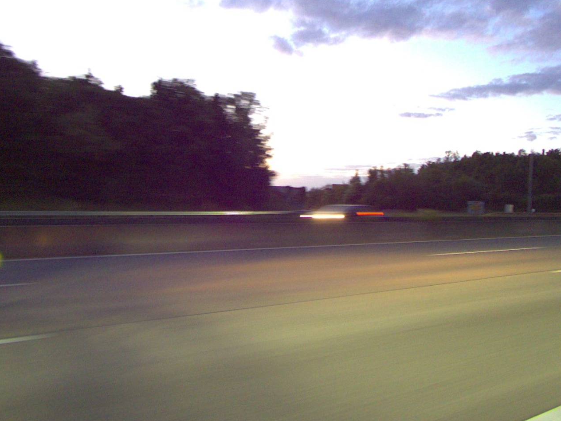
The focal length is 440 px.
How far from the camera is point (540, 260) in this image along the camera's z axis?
12977 millimetres

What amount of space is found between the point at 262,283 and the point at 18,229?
730 centimetres

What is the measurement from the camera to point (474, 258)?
512 inches

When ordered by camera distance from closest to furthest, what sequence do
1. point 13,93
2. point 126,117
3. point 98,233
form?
point 98,233 < point 13,93 < point 126,117

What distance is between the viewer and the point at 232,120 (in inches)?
1902

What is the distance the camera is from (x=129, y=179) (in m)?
39.5

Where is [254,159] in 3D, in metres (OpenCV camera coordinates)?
(-3.35, -6.18, 54.75)

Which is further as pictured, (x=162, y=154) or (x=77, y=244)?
(x=162, y=154)

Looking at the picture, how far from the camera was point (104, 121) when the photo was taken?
1556 inches

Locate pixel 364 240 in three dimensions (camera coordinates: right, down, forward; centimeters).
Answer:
(337, 115, 1794)

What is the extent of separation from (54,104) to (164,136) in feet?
34.9

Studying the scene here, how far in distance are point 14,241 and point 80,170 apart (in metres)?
28.2

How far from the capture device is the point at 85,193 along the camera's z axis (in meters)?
37.1

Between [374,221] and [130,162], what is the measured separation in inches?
1075

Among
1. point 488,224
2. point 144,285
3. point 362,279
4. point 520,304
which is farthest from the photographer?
point 488,224

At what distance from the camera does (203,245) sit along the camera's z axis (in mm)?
14012

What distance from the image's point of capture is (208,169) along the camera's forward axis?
1842 inches

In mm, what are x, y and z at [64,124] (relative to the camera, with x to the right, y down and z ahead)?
(-17605, -6695, 34569)

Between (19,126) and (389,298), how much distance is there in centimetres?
3443

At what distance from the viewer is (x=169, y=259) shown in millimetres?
11295

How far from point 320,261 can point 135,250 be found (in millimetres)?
5441

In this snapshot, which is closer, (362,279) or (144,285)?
(144,285)

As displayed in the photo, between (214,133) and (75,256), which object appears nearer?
(75,256)
